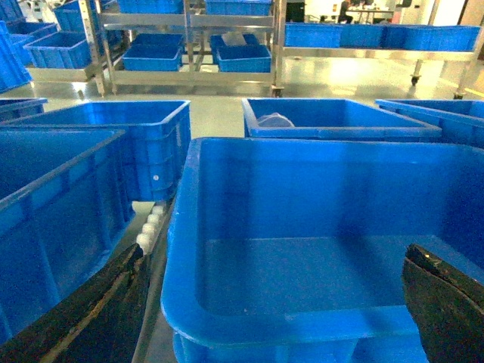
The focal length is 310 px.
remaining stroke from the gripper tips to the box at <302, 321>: 1.5 cm.
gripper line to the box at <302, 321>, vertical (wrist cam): Down: 5.4 cm.
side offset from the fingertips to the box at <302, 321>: Right: 1.6 cm.
